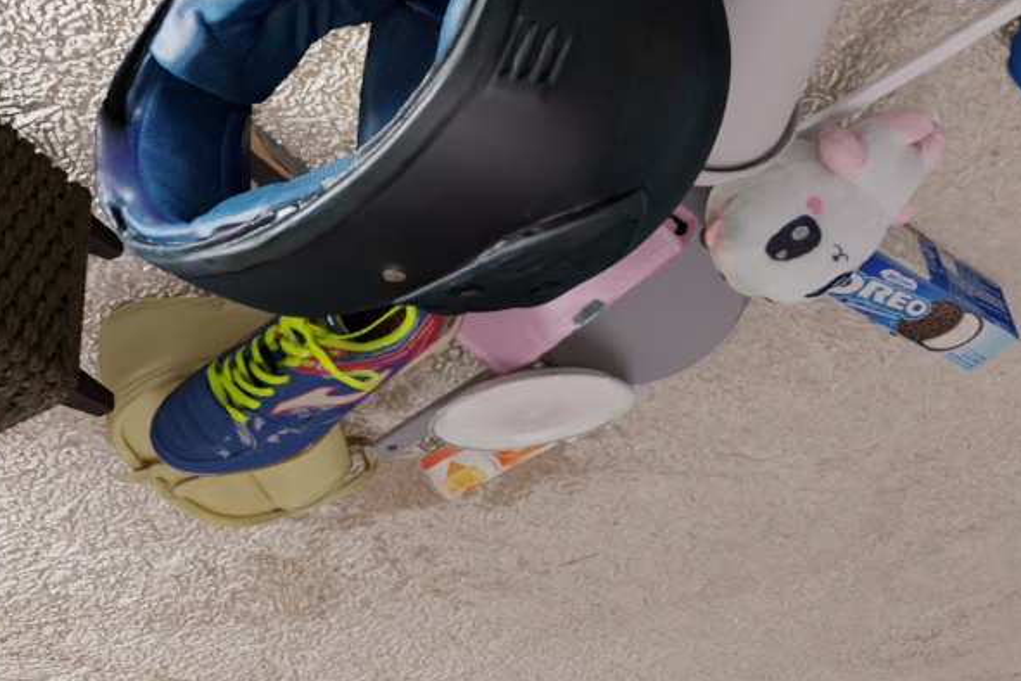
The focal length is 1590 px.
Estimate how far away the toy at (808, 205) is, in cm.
108.9
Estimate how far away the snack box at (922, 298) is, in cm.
123.7
